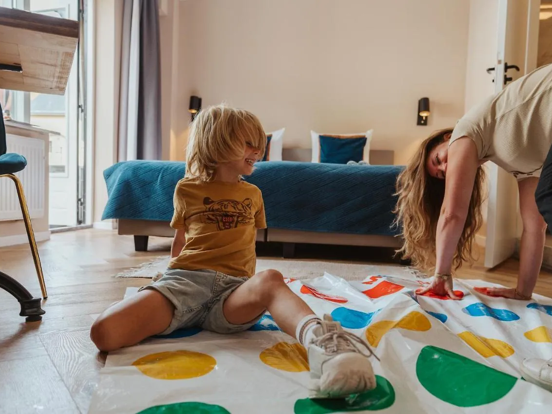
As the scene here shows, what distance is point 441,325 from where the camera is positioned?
1069 millimetres

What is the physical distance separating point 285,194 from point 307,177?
16 cm

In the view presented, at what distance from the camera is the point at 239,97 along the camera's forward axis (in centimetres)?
484

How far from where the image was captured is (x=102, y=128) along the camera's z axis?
13.6 ft

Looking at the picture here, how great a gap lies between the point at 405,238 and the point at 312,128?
3.14m

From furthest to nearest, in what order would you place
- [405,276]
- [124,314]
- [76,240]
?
[76,240] → [405,276] → [124,314]

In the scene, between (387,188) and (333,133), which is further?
(333,133)

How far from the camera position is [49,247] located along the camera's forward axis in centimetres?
276

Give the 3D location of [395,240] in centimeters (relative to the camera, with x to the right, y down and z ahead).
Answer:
(70, 20, 256)

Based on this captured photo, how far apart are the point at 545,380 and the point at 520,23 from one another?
2.40 meters

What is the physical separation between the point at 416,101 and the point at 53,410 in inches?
179

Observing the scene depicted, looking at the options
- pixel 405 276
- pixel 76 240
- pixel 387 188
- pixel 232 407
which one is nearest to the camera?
pixel 232 407

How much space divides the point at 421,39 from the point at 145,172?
3420 millimetres

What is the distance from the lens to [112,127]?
4.11 m

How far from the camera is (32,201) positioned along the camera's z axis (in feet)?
10.1

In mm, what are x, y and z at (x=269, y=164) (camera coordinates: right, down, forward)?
(-41, -251, 2588)

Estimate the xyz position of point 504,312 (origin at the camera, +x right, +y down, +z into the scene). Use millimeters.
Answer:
(712, 328, 1361)

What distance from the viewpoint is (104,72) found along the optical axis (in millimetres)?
4117

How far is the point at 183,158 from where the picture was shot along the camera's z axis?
4988 mm

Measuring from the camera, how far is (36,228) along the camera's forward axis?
10.4ft

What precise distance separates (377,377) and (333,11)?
4.59 m

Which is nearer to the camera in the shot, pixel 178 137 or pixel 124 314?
pixel 124 314
